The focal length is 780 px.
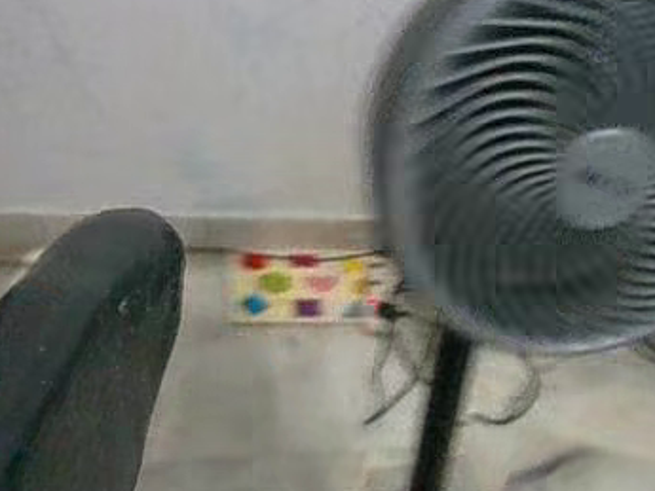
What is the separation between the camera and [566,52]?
41.0 centimetres

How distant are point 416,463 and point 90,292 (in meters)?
0.707

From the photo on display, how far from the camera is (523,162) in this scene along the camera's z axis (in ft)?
1.437

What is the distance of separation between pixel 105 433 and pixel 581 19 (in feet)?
1.275

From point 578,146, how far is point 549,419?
2.623ft

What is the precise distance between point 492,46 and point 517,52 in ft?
0.050

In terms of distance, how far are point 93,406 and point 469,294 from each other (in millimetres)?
416

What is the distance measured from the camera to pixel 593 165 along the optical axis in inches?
17.12

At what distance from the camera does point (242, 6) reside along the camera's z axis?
3.775 ft

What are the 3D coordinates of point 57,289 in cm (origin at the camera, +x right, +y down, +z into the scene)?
(-2.6, 0.4, 7.7)

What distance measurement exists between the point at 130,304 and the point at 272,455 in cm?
100.5

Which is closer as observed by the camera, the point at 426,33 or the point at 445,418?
the point at 426,33

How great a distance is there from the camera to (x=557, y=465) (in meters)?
1.080

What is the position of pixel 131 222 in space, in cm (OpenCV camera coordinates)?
(-2.4, -0.3, 9.6)

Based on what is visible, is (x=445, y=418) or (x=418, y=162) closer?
(x=418, y=162)

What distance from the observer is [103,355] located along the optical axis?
7.4cm

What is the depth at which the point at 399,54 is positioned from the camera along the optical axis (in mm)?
455

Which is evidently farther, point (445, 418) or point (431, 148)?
point (445, 418)

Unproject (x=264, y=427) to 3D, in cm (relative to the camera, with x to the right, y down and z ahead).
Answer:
(-8.5, 25.0, 108.3)

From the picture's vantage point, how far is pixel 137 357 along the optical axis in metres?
0.085

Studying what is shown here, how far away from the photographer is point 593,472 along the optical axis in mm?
1075
